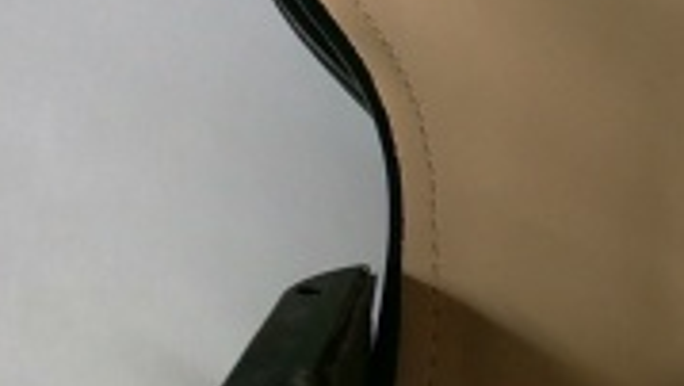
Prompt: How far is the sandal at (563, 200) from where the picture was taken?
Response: Approximately 9 cm

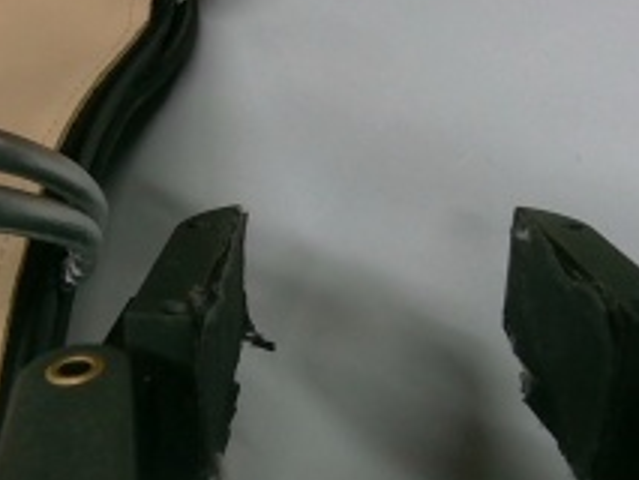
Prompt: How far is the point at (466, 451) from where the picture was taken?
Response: Approximately 12 cm

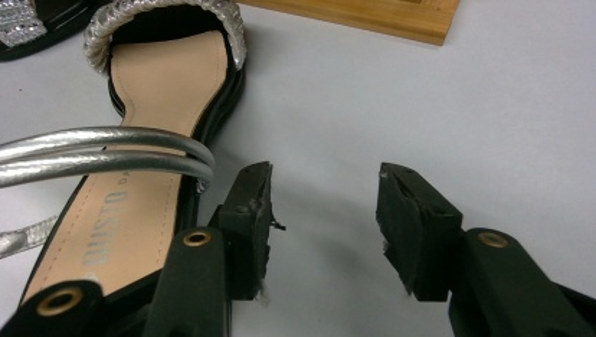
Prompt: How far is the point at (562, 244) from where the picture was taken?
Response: Approximately 13 cm

